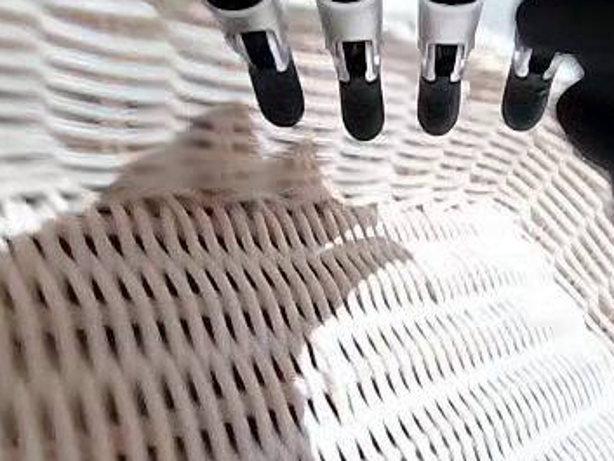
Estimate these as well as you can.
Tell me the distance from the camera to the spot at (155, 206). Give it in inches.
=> 6.3
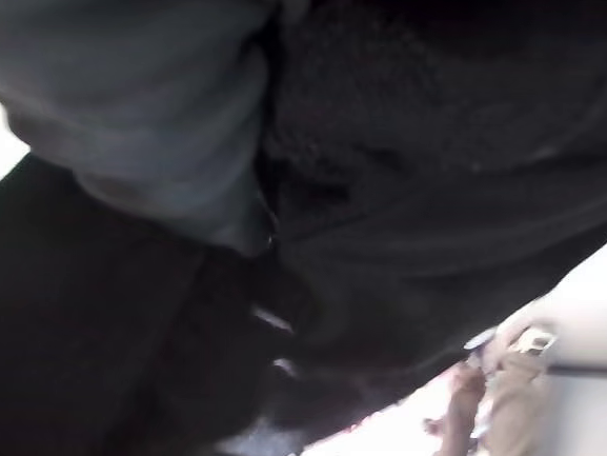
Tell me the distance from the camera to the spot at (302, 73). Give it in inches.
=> 2.6
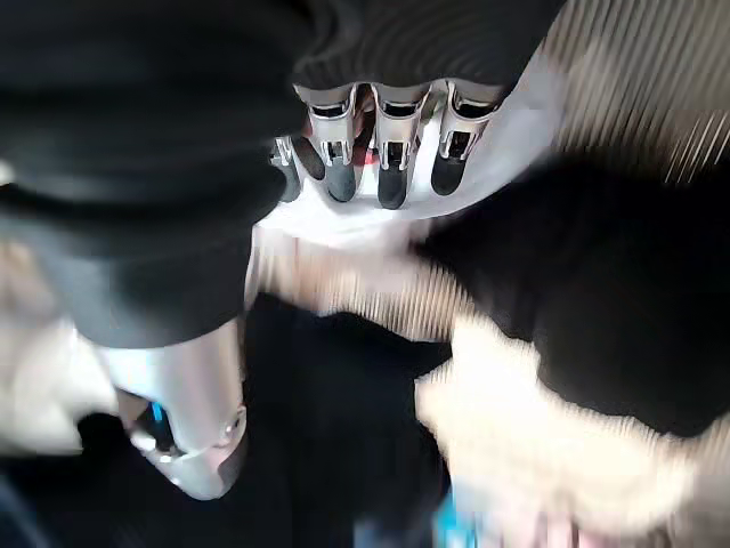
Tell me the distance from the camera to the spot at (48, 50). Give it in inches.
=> 1.5
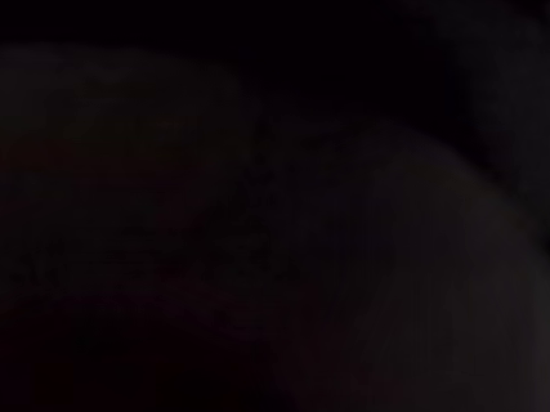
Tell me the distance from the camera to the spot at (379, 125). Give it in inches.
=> 2.3
